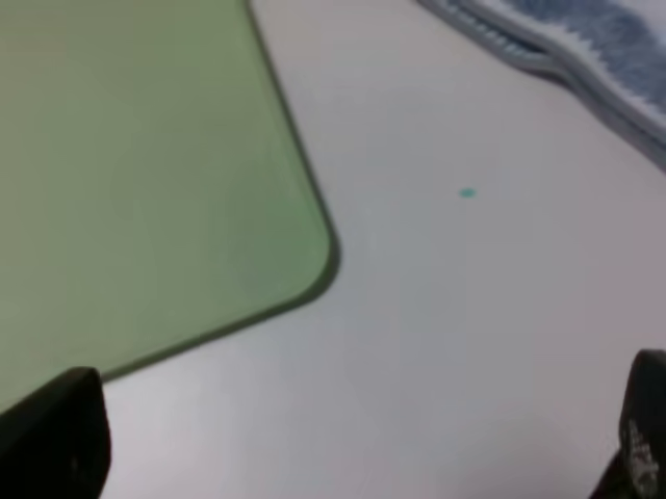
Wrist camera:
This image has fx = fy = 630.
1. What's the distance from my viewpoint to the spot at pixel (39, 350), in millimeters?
~328mm
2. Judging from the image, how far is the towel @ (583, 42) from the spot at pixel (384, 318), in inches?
~7.0in
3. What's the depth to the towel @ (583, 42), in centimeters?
~33.5cm
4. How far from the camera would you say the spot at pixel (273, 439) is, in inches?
~12.0in
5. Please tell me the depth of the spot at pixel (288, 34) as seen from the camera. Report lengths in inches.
~15.6in
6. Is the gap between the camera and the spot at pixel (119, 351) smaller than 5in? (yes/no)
no
